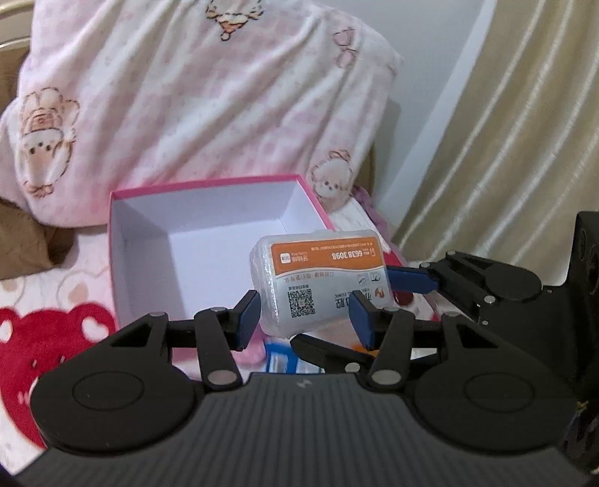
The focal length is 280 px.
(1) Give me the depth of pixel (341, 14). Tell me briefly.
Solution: It's about 345 mm away.
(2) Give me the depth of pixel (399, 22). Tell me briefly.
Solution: Maybe 538 mm.
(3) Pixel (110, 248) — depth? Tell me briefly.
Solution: Estimated at 247 mm.
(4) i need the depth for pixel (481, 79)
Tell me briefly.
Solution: 533 mm, roughly.
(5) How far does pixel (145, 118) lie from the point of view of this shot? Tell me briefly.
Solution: That's 287 mm.
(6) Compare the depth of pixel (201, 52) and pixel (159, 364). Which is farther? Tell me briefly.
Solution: Pixel (201, 52) is more distant.
